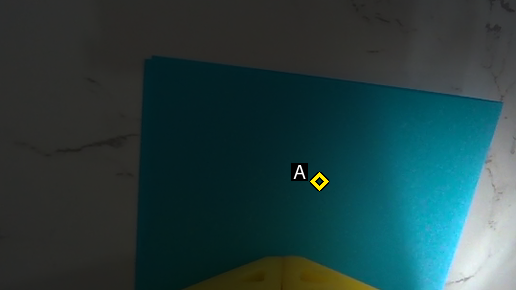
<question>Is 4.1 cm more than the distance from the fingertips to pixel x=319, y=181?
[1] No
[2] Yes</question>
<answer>[2]</answer>
